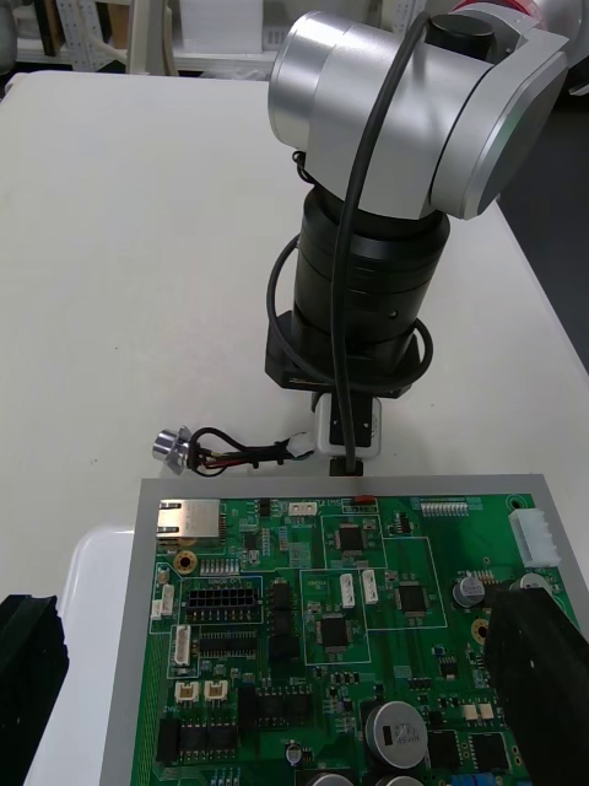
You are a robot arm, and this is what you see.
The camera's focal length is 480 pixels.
Q: is the white connector at (533,536) over 1 inch wide
A: No.
Q: how long is the thing, the white connector at (533,536)
A rough figure will do.
A: Around 1 inch, longest side.
Q: how far away is the white connector at (533,536) from the camera in this shot
A rough figure will do.
A: The depth is 8 inches.
